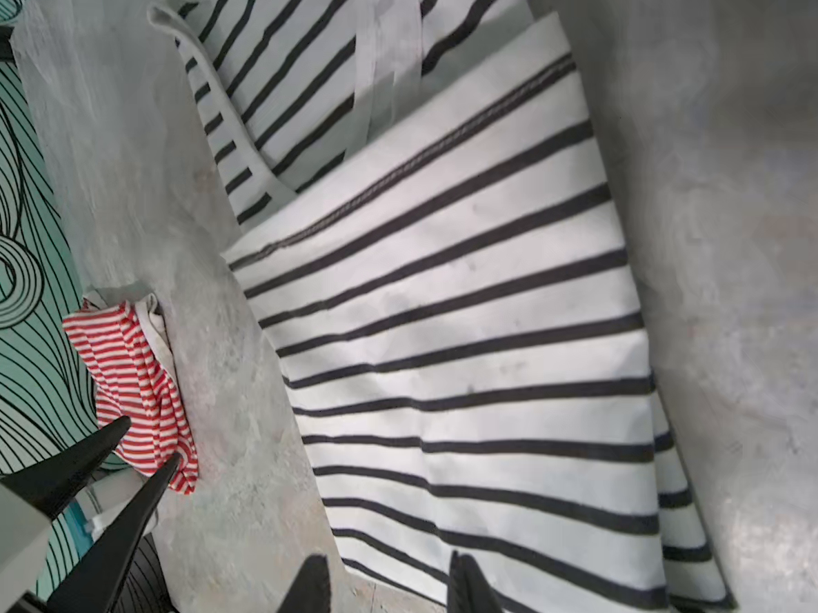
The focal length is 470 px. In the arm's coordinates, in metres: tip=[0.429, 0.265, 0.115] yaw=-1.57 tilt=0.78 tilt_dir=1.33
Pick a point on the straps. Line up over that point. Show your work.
Straps: at (387, 25)
Where the gripper would land: (562, 414)
Error right in the image ~ -0.089 m
Error up in the image ~ 0.124 m
Image right, in the arm's axes = (cos(yaw), sin(yaw)) = (cos(-1.57), sin(-1.57)) = (0.001, -1.000)
Image up, in the arm's axes = (-sin(yaw), cos(yaw)) = (1.000, 0.001)
Move = error right * image right + error up * image up = -0.089 * (0.001, -1.000) + 0.124 * (1.000, 0.001) = (0.124, 0.089) m
Target = tip + move = (0.429, 0.265) + (0.124, 0.089) = (0.553, 0.354) m
Distance to move = sqrt(0.124**2 + 0.089**2) = 0.153 m
Lined up already (within 0.02 m)? 0.153 >= 0.02, so no
